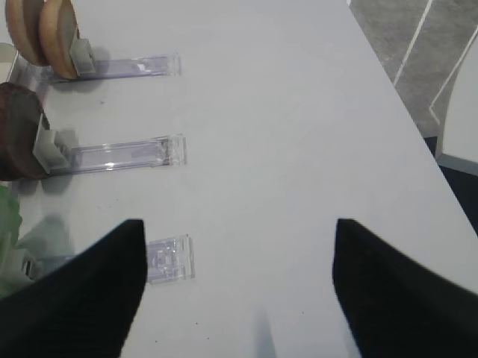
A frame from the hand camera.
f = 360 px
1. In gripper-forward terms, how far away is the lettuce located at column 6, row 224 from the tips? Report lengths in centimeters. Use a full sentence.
The forward offset of the lettuce located at column 6, row 224 from the gripper's fingertips along the tool axis is 14.8 cm.
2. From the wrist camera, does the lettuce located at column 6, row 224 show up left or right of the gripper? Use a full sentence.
In the photo, the lettuce located at column 6, row 224 is found to the left of the gripper.
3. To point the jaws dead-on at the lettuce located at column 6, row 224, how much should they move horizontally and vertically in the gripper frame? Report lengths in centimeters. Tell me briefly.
The gripper should go 18.3 cm left and 7.9 cm down.
